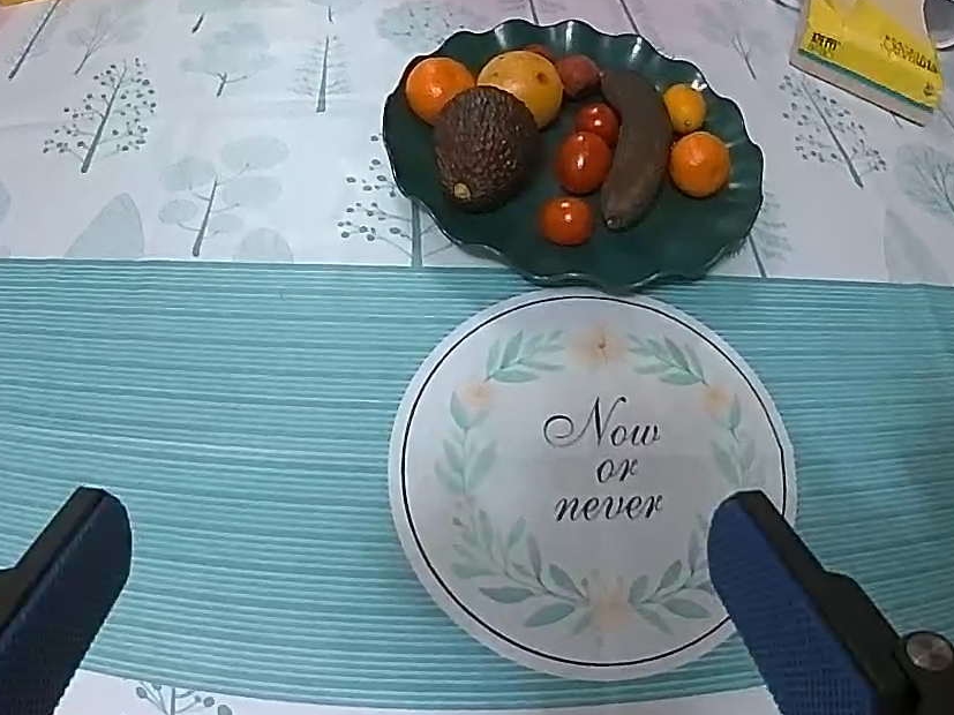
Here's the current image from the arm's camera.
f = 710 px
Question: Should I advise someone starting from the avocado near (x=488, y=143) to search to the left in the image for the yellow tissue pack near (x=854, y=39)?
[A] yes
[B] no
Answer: [B]

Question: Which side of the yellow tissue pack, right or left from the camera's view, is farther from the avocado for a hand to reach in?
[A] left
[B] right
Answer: [B]

